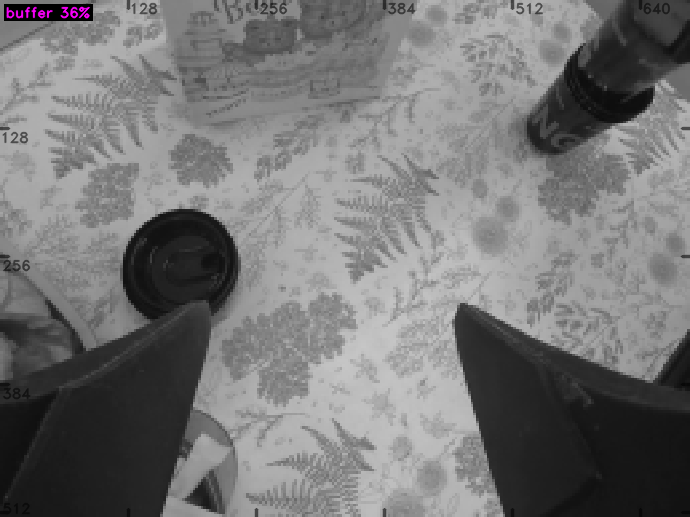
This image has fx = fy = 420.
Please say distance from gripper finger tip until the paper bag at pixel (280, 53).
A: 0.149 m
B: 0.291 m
B

